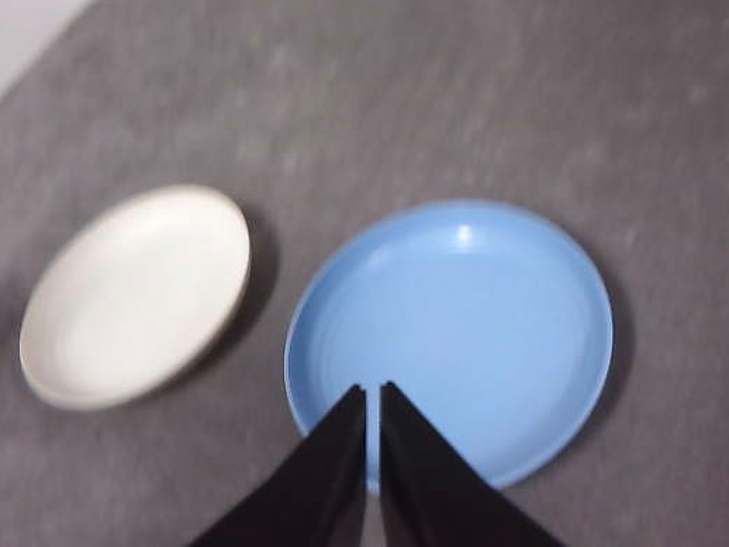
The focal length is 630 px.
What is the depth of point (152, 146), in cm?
63.8
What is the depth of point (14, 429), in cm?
48.0
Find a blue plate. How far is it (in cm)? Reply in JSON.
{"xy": [466, 303], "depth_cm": 40.7}
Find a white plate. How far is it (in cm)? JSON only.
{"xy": [135, 297], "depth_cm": 51.0}
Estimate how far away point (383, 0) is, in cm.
65.2
